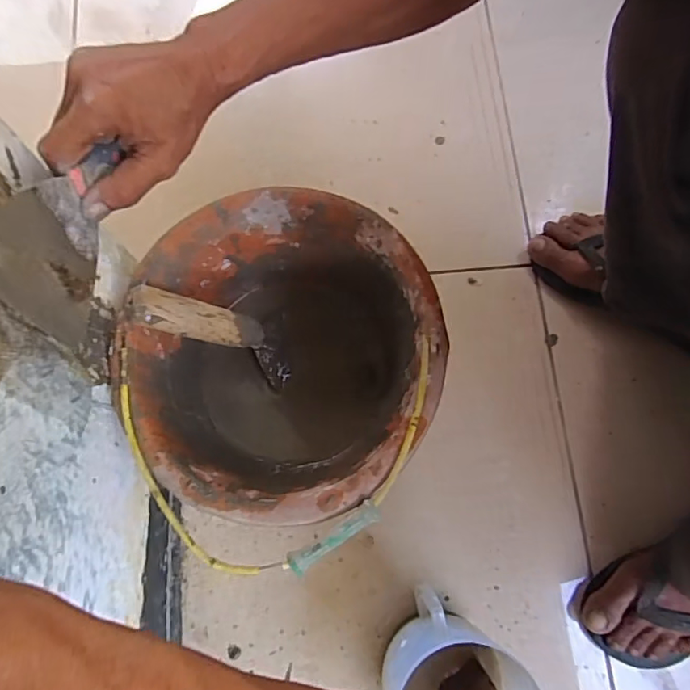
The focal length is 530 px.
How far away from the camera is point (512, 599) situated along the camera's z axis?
1.889 ft

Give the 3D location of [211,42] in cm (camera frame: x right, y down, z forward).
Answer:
(-8.8, -19.8, 34.6)

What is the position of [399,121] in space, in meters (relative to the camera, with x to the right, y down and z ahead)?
(0.075, -0.307, 0.726)

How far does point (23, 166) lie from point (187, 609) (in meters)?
0.462

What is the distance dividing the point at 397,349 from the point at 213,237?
8.12 inches

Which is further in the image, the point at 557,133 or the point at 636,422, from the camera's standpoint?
the point at 557,133

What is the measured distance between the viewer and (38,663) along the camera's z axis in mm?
148

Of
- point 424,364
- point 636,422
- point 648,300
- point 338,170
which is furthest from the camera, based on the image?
point 338,170

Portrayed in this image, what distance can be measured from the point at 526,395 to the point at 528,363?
41mm

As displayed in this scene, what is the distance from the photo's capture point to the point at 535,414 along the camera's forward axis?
0.622 metres

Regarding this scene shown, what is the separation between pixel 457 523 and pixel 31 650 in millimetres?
512

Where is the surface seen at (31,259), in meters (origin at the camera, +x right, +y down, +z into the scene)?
(-0.181, -0.049, 0.304)

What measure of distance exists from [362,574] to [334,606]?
0.143 feet

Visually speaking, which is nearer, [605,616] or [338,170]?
[605,616]

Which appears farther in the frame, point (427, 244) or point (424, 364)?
point (427, 244)

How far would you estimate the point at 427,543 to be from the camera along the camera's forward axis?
0.593m

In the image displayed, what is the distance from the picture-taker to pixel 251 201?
48.4 cm

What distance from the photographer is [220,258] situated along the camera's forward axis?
0.525 m

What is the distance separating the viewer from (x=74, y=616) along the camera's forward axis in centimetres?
16.5

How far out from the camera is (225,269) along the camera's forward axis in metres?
0.544

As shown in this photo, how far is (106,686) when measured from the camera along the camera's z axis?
15.0cm

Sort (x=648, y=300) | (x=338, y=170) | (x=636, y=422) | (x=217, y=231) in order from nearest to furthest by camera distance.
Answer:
(x=217, y=231), (x=648, y=300), (x=636, y=422), (x=338, y=170)

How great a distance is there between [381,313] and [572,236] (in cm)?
28.4
